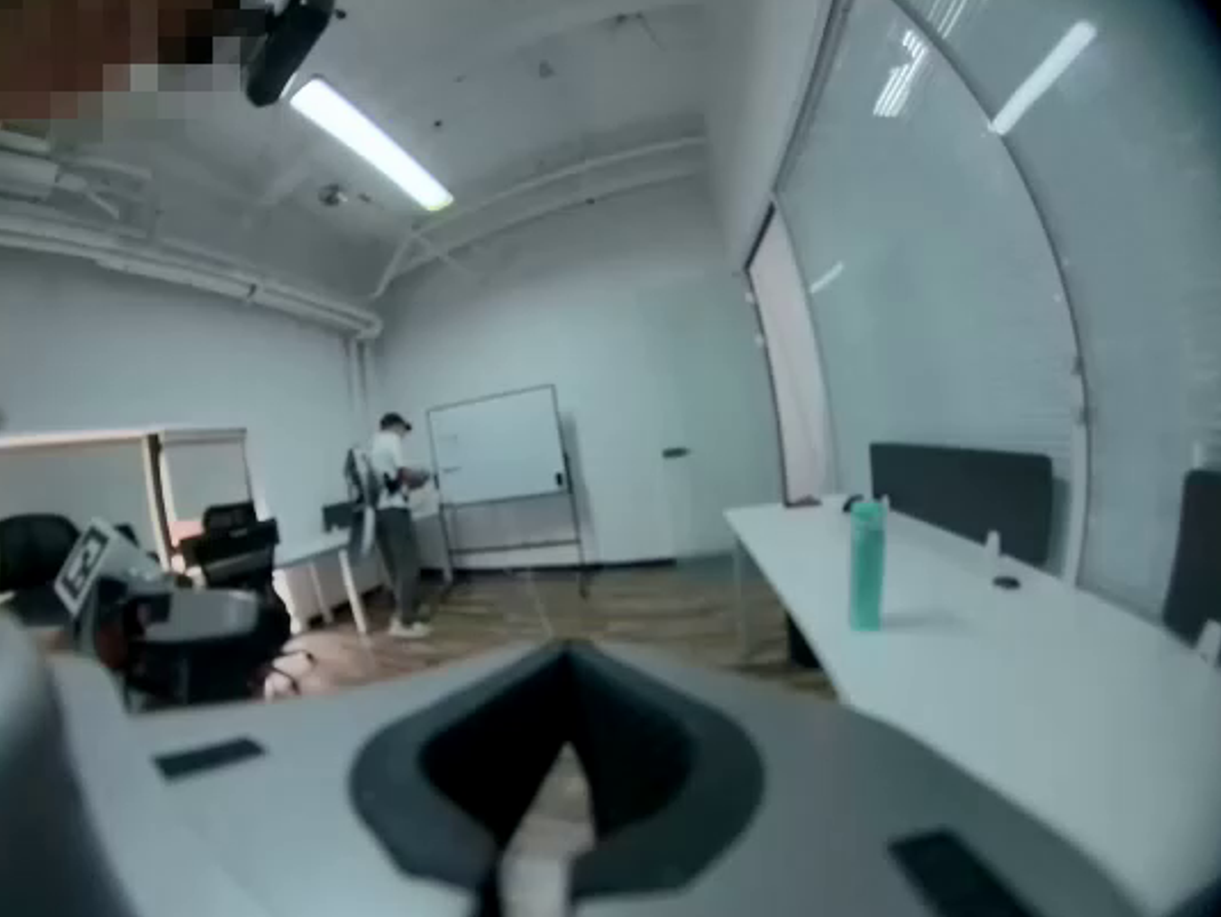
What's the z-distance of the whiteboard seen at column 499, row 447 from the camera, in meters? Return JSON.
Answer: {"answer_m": 2.75}
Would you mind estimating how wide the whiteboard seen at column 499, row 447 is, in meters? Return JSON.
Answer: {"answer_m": 1.07}
